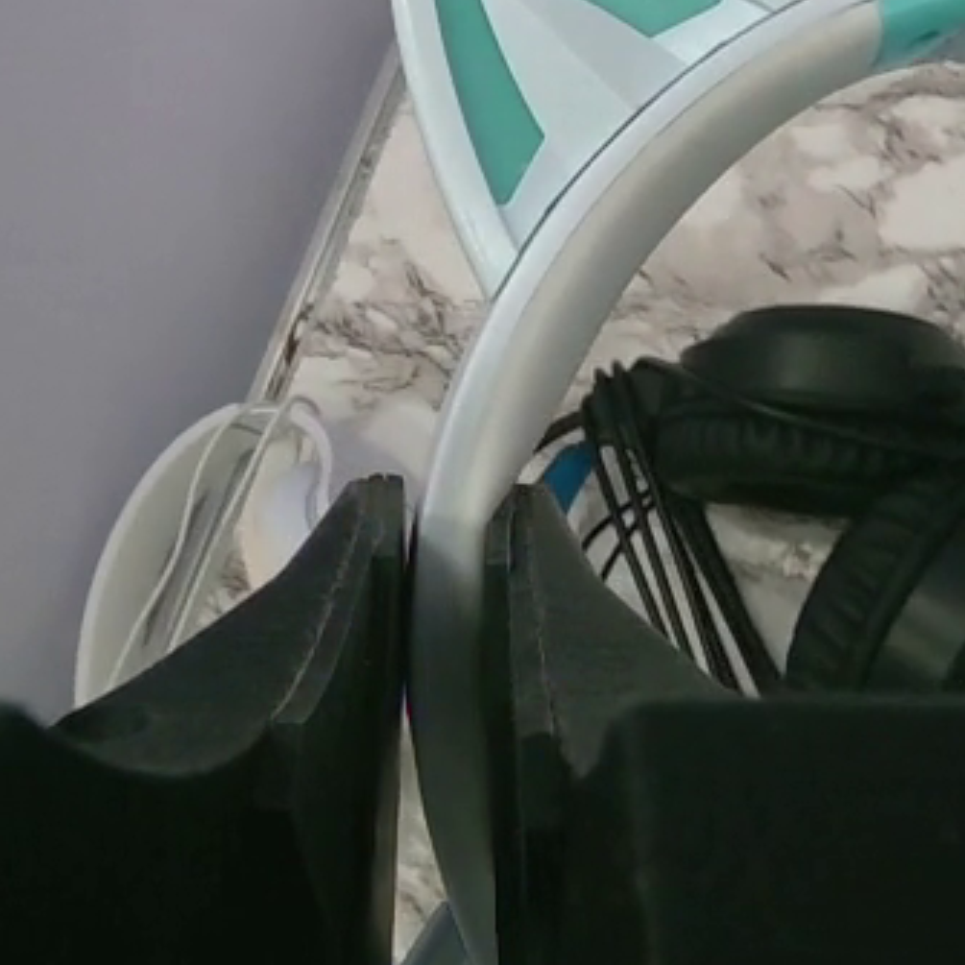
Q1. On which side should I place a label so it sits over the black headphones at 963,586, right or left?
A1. right

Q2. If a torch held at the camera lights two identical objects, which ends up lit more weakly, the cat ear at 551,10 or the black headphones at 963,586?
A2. the black headphones

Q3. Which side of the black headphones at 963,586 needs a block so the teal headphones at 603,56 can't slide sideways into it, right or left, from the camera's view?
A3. left

